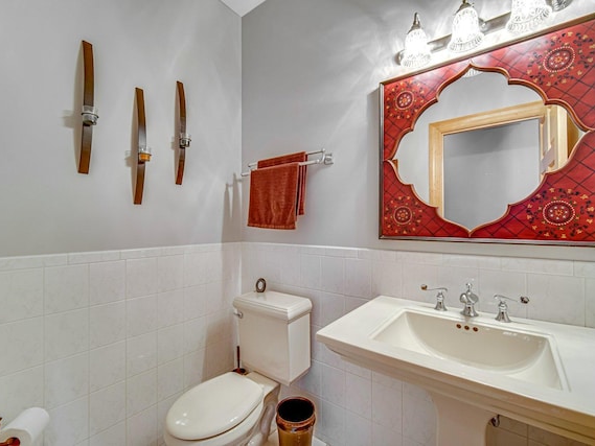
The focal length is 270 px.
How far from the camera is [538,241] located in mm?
910

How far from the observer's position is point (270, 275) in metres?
1.72

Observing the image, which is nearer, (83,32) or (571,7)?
(571,7)

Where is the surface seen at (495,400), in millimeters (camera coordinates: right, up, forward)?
(448, -401, 588)

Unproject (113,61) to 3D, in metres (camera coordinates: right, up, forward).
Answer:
(-0.88, 0.78, 1.33)

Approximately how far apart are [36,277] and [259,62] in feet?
5.50

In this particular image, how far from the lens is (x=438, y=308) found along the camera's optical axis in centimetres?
105

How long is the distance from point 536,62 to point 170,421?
6.33 ft

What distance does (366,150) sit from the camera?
52.6 inches

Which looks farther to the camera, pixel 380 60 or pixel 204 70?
pixel 204 70

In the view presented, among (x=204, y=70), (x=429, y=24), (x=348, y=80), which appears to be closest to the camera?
(x=429, y=24)

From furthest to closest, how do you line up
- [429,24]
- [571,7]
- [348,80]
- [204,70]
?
[204,70]
[348,80]
[429,24]
[571,7]

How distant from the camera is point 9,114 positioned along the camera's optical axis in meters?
1.07

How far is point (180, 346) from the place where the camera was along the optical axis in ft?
5.16

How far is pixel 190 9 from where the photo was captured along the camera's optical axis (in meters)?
1.64

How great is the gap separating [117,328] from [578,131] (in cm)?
203

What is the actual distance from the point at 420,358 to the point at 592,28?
1175mm

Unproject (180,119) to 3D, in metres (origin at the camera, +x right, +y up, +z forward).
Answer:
(-0.67, 0.60, 1.58)

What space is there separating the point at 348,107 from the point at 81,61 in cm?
124

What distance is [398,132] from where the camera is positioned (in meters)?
1.22

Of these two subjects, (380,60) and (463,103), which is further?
(380,60)

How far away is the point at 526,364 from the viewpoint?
826 millimetres

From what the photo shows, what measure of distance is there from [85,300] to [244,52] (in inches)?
70.3
